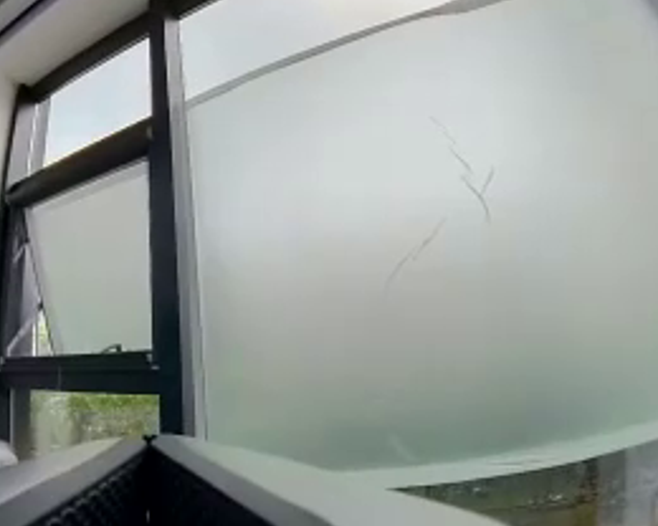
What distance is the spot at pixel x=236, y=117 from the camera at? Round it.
1.15 m

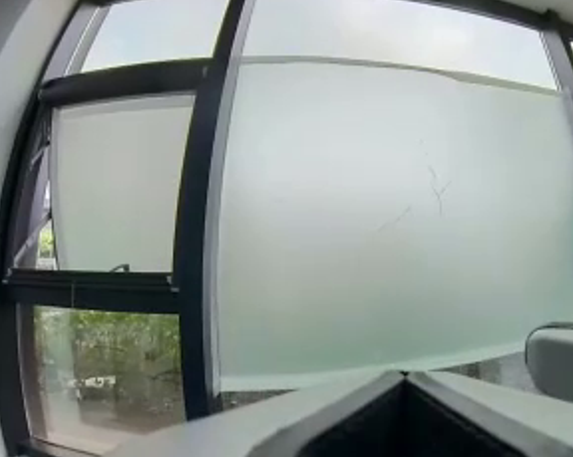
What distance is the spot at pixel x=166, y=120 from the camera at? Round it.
1.15 m

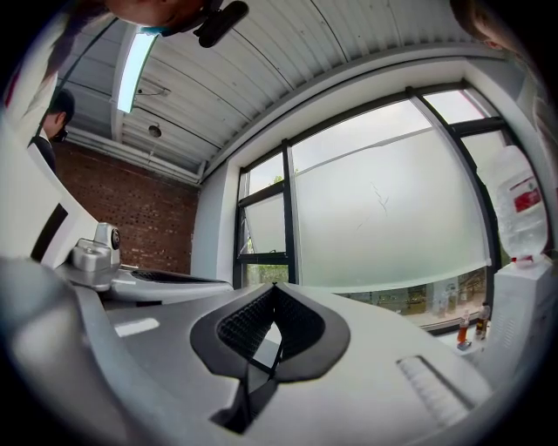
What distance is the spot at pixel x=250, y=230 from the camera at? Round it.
1.74 m

